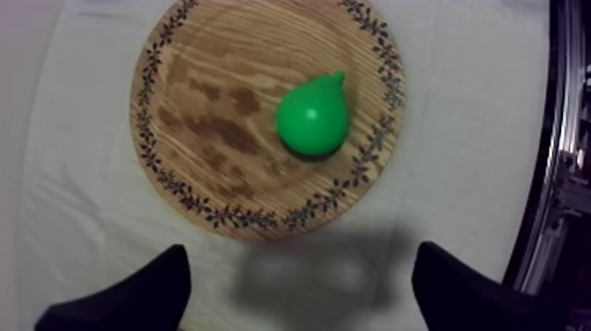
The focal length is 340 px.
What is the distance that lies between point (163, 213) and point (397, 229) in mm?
282

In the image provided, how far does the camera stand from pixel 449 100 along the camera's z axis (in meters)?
0.33

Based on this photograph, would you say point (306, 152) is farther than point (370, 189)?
No

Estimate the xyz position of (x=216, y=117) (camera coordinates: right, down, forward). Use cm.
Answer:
(-9.1, -5.9, 38.4)

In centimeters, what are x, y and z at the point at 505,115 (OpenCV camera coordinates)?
(23.3, -5.9, 32.2)

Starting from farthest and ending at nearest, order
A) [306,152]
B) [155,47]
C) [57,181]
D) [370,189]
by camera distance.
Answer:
[57,181]
[155,47]
[370,189]
[306,152]

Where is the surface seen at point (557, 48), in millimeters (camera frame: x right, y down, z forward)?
(310, -141, 293)

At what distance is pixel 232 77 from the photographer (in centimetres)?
37.9

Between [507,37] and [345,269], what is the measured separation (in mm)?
327

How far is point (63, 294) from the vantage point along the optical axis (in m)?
0.45

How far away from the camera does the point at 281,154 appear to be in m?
0.37

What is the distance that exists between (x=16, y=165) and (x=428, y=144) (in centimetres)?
65.7

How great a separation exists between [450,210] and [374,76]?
0.542ft

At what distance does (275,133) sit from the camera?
0.37 m

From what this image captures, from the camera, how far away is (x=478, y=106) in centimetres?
32.8

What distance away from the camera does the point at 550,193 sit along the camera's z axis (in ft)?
0.97

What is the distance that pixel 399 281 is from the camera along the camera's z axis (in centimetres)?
35.0

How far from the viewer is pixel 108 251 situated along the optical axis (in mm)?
428

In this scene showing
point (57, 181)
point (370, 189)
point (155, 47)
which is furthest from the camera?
point (57, 181)

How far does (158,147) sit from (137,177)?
58mm

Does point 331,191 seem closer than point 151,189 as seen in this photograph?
Yes

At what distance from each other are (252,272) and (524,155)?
34.3cm

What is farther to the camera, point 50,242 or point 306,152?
point 50,242
